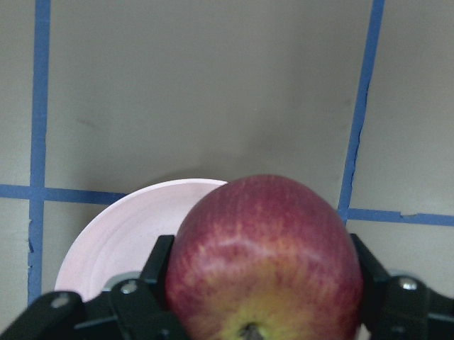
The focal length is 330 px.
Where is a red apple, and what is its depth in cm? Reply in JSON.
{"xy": [264, 265], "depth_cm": 10.1}
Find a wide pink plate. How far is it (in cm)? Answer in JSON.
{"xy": [114, 246], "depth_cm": 25.1}
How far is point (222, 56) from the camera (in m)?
0.25
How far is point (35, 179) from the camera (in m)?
0.24
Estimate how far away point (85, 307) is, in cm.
10.4
